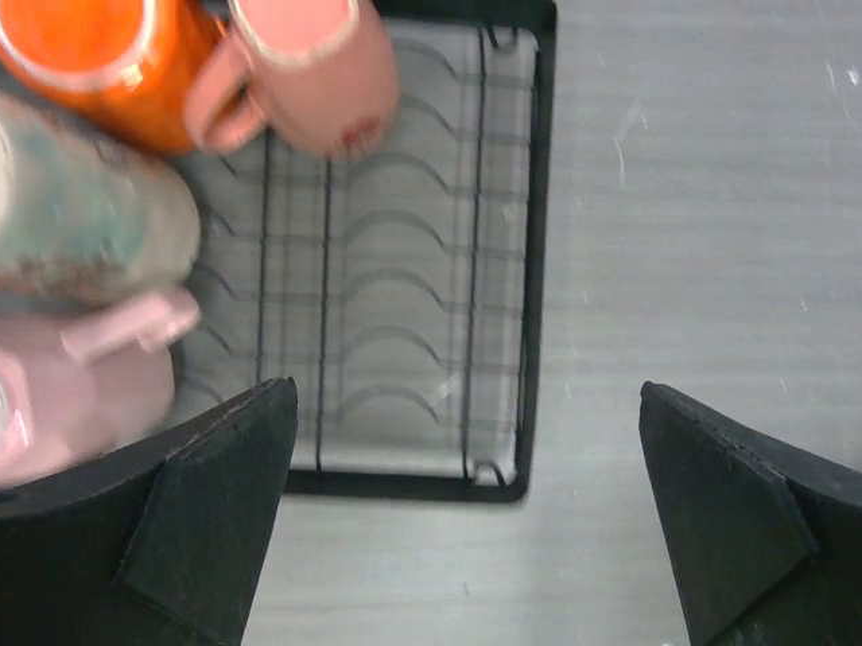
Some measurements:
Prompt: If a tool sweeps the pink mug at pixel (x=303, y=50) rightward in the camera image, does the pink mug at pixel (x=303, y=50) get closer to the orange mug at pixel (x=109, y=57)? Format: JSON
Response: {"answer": "no"}

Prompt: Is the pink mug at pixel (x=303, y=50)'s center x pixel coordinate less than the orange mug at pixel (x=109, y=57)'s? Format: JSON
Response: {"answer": "no"}

